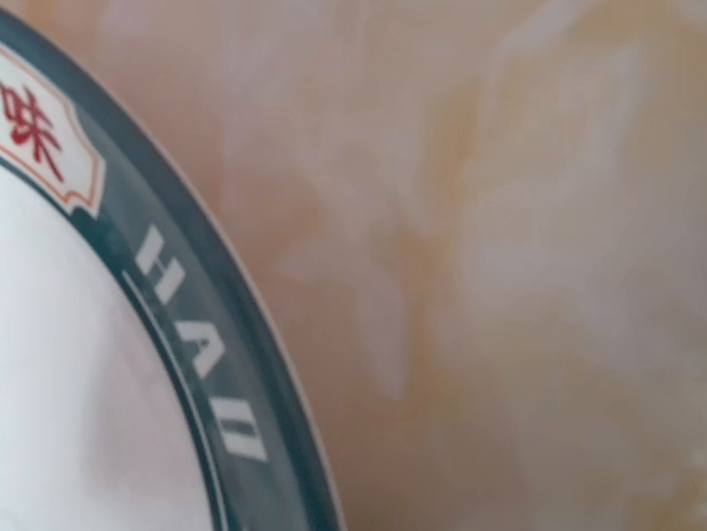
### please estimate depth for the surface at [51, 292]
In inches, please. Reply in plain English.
Measured from the camera, the surface at [51, 292] is 3.7 inches away.

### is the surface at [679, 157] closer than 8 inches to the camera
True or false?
true

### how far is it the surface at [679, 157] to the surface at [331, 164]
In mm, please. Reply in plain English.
The 3D distance between the surface at [679, 157] and the surface at [331, 164] comes to 42 millimeters.

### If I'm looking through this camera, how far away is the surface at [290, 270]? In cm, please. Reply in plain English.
The distance from the camera to the surface at [290, 270] is 9.6 centimeters.

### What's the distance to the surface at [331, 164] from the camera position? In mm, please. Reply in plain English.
From where the picture was taken, the surface at [331, 164] is about 92 millimeters away.

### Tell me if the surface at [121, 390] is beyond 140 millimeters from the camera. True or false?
false

